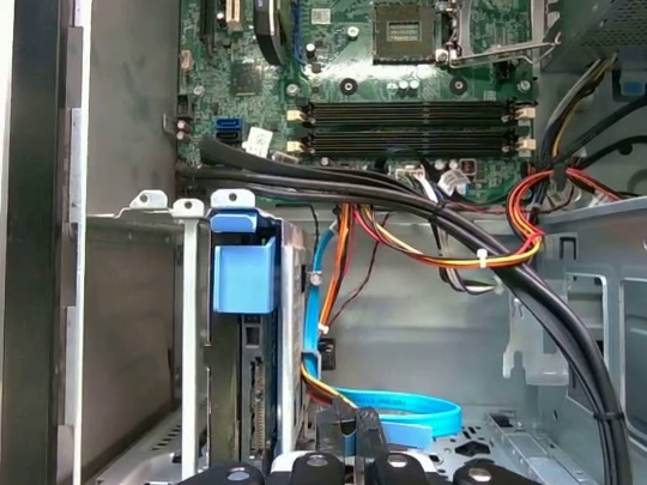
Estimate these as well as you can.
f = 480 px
Measure pixel column 41, row 359 to the disk @ column 252, row 389, straight line. [centimetres] Leave out the unit. 7.8
Check if the disk @ column 252, row 389 is closer to camera than pixel column 603, row 89. Yes or no? Yes
I'd like the distance from the camera to pixel column 152, row 377. [centimetres] Leave out the unit. 29.3
which is nearer, pixel column 16, row 484 or pixel column 245, row 483 pixel column 245, row 483
